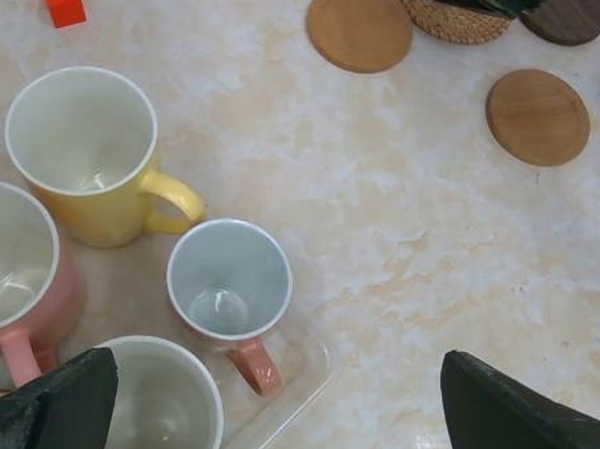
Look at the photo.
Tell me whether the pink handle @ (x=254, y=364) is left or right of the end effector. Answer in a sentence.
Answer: Horizontally, the pink handle @ (x=254, y=364) is offset from the gripper to the left.
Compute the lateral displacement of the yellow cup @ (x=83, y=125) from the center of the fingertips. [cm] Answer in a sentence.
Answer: The sideways correction needed to align the end effector with the yellow cup @ (x=83, y=125) is 12.0 centimeters to the left.
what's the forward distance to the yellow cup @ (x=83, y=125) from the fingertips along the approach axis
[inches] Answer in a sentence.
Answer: Projected onto the approach axis, the distance from the fingertips to the yellow cup @ (x=83, y=125) comes to 9.0 inches.
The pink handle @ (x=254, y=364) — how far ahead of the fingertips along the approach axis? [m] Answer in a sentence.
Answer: For the fingertips to be even with the pink handle @ (x=254, y=364), the arm must advance 0.093 meters.
